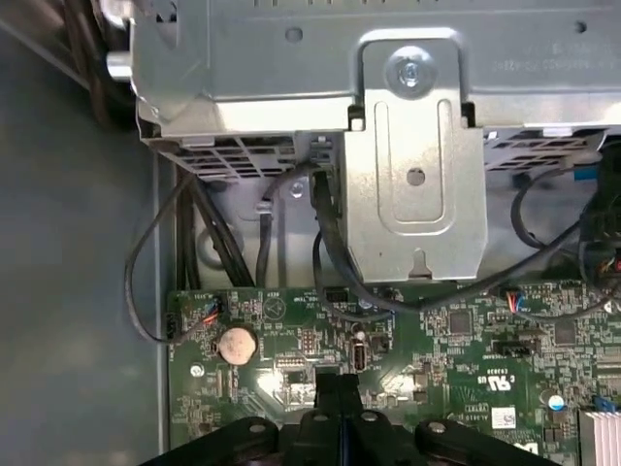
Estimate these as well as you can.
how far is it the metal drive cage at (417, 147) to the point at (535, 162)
10.4 cm.

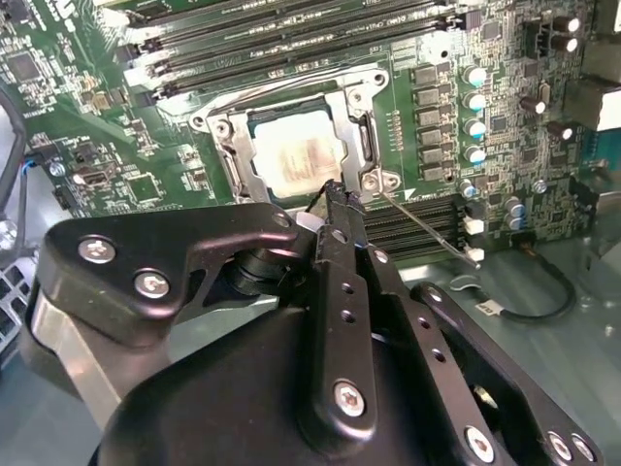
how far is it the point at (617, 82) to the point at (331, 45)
12.5 cm.

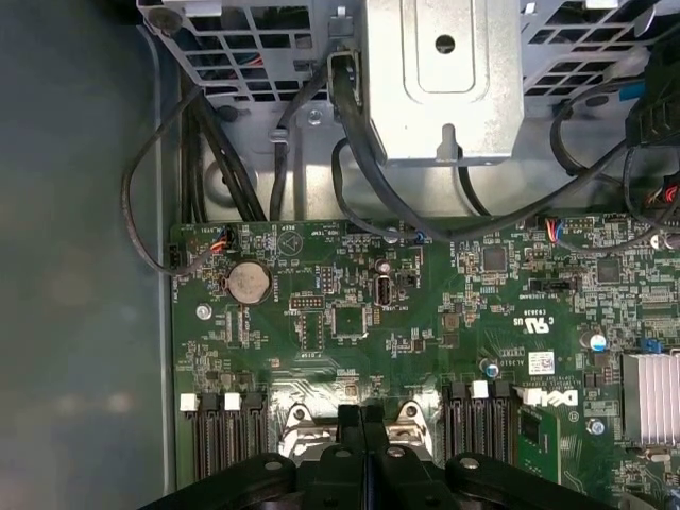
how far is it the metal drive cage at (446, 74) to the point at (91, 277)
13.7 cm.

